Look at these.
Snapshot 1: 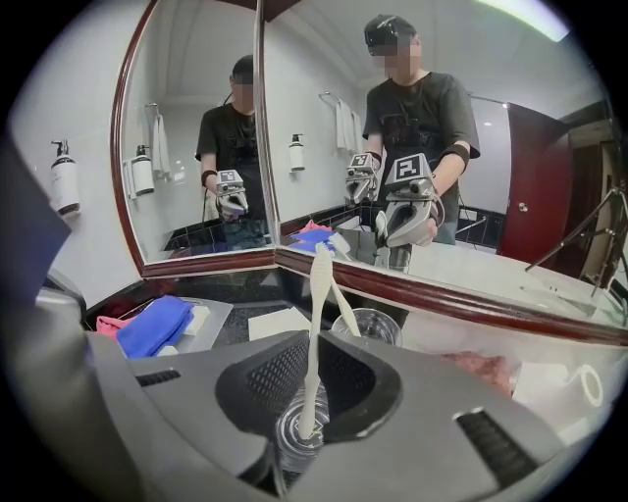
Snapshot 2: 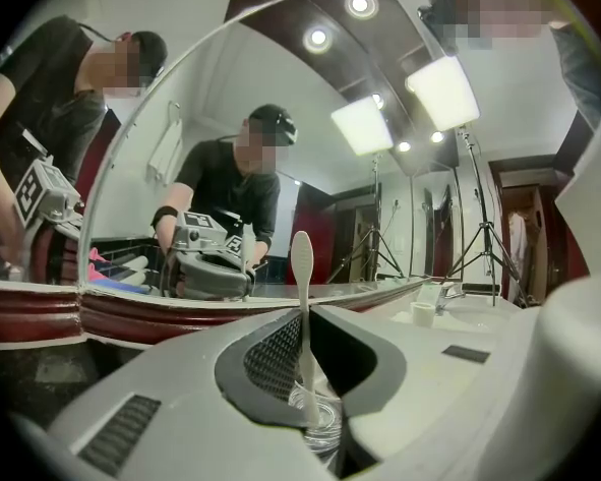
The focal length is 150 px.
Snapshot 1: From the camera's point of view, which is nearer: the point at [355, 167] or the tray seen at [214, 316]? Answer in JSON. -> {"result": "tray seen at [214, 316]"}
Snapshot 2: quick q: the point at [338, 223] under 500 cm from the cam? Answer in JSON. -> {"result": true}
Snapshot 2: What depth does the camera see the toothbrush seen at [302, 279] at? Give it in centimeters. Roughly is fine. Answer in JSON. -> {"result_cm": 12}
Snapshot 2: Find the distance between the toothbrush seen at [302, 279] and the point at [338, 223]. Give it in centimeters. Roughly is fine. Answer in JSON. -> {"result_cm": 216}
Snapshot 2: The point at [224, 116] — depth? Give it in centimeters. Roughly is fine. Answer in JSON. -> {"result_cm": 118}
